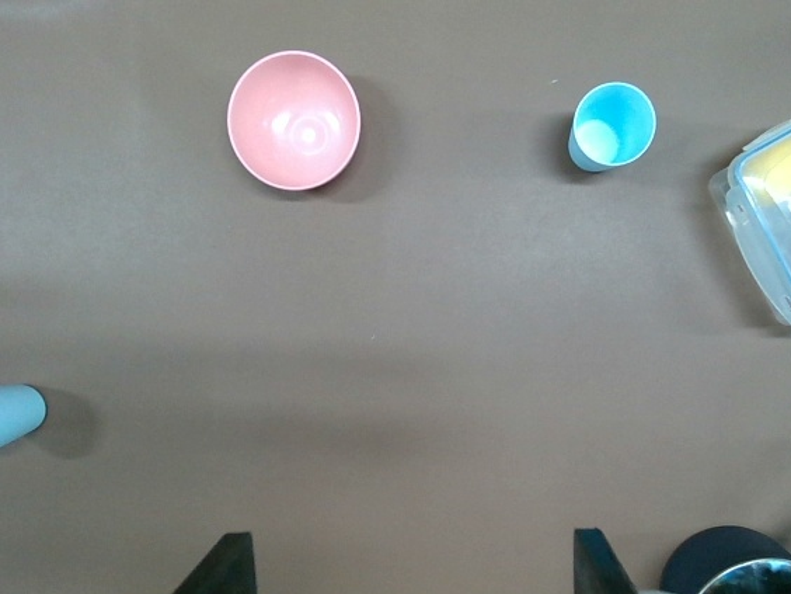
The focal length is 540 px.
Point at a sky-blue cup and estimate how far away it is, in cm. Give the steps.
Pixel: (614, 120)
Edge pixels: (574, 120), (652, 137)
Size in pixels = √((652 - 574)² + (137 - 120)²) = 80 px
Physical size ≈ 8.4 cm
Distance = focal length · physical size / size in pixels = 540 · 8.4 / 80 = 56.7 cm
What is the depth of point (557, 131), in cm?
59.1
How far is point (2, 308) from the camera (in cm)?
62.8
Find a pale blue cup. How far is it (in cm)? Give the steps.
Pixel: (23, 407)
Edge pixels: (23, 385), (23, 434)
Size in pixels = 434 - 385 = 49 px
Physical size ≈ 5.6 cm
Distance = focal length · physical size / size in pixels = 540 · 5.6 / 49 = 61.7 cm
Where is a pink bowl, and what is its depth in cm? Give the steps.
Pixel: (295, 115)
Edge pixels: (293, 51), (293, 190)
Size in pixels = 190 - 51 = 139 px
Physical size ≈ 13.9 cm
Distance = focal length · physical size / size in pixels = 540 · 13.9 / 139 = 54.0 cm
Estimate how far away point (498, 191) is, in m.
0.600
